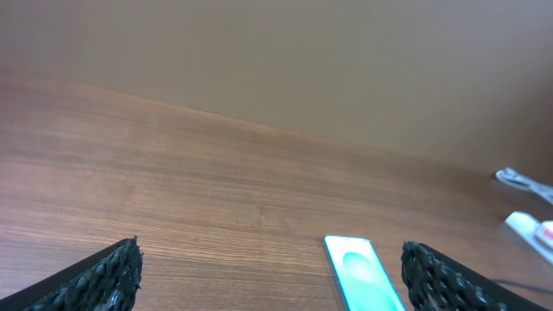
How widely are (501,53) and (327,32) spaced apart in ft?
1.336

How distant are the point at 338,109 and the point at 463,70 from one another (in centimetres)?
29.7

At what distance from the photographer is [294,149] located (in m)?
0.581

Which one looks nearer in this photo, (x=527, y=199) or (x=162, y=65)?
(x=162, y=65)

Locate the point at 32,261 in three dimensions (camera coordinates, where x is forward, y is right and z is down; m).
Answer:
(0.241, -0.213, 0.091)

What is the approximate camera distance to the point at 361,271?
335mm

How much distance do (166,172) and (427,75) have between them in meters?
0.584

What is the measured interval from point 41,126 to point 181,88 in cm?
24.8

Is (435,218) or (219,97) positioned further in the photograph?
(219,97)

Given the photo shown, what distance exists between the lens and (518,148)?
2.535 feet

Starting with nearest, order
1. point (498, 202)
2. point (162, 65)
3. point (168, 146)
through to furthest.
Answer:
point (168, 146) → point (162, 65) → point (498, 202)

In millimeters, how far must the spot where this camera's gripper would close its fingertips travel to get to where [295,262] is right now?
250

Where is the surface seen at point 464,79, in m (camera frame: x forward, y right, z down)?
(0.643, 0.435, -0.177)

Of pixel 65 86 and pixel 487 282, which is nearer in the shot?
pixel 487 282

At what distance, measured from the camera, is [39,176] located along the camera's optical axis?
324 millimetres

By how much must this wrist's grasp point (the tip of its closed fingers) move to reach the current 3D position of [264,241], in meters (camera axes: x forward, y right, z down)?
(0.245, -0.014, 0.069)

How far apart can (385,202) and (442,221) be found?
112 millimetres

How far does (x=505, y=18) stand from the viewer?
57.9 cm

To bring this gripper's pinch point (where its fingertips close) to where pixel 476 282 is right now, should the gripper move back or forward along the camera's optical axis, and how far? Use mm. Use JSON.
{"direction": "back", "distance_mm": 29}

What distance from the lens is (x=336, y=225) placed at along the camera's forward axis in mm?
406

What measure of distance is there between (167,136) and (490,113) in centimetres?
76.4

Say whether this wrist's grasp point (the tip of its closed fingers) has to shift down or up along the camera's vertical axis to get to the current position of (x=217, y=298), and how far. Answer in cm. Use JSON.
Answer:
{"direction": "down", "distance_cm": 10.0}

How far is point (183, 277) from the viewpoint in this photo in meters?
0.270

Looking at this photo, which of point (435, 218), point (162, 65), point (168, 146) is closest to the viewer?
point (168, 146)

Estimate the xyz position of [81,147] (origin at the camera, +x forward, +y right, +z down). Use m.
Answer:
(0.391, -0.275, -0.013)

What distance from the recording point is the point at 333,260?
1.105 ft

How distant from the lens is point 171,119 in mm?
535
